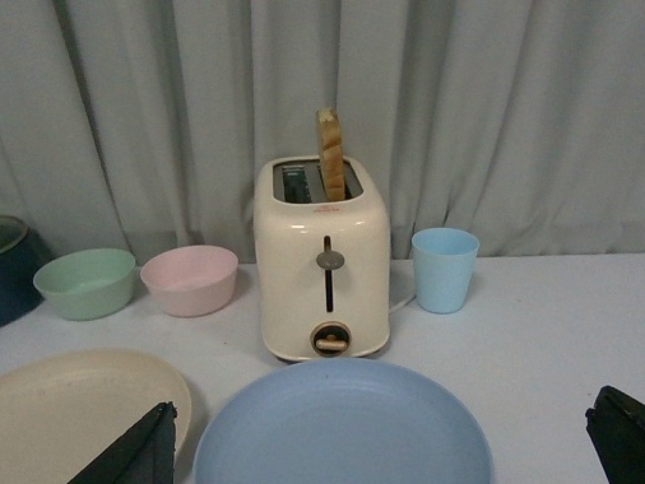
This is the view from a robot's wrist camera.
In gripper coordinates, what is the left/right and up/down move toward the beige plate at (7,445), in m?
You'd move 0.278 metres to the left and 0.261 metres down.
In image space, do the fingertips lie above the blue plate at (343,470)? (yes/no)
Yes.
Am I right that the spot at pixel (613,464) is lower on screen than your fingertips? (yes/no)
Yes.
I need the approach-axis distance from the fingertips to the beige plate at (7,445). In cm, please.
Something like 23.1 centimetres.
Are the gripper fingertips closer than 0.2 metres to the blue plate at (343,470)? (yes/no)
No
